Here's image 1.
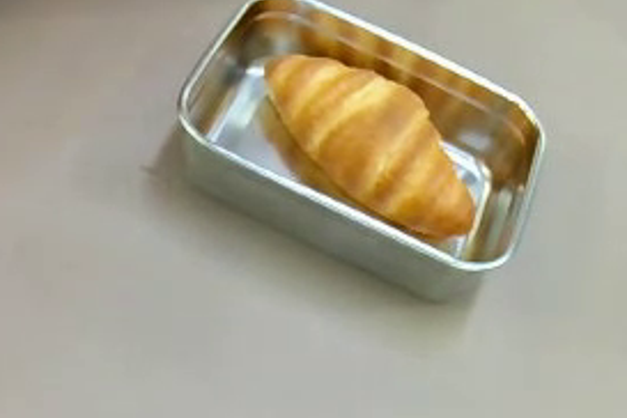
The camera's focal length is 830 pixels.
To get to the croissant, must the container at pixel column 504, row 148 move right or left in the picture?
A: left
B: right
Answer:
A
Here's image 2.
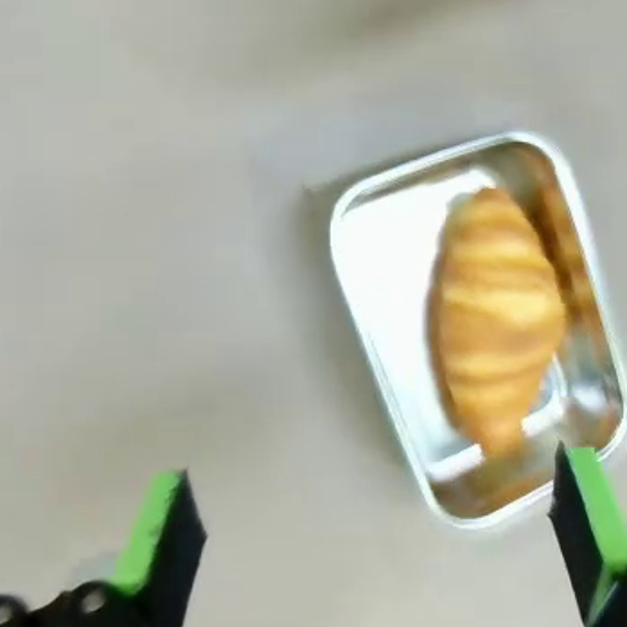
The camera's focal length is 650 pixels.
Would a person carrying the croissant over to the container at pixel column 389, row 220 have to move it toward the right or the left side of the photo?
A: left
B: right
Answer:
A
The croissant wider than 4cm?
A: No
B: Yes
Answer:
B
